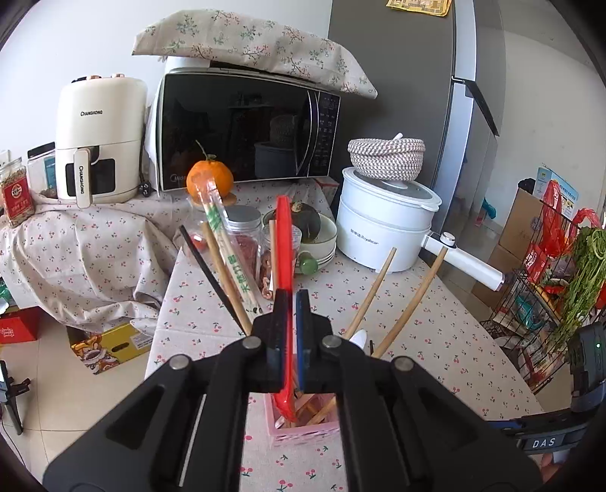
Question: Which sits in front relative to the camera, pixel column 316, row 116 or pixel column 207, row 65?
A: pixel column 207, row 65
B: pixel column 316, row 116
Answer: A

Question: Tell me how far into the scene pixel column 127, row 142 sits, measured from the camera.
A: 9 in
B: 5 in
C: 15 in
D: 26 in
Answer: C

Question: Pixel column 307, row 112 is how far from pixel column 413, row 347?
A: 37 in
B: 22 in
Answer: B

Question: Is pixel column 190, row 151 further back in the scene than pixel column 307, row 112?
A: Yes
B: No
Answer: B

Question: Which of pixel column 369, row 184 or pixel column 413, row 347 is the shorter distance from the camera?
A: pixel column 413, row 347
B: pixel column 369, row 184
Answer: A

